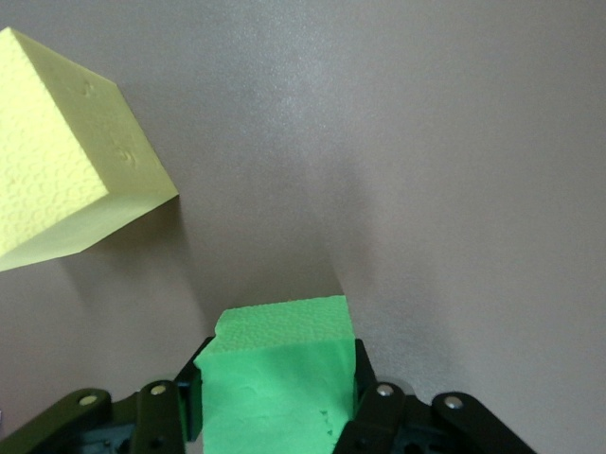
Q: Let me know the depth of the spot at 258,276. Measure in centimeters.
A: Roughly 18.3 centimeters.
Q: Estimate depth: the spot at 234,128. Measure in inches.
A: I'd say 6.9 inches.
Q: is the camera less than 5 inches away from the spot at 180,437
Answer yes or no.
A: Yes
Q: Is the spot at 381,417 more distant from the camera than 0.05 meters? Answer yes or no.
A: Yes
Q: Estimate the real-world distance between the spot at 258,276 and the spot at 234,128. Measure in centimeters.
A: About 7.3 centimeters apart.
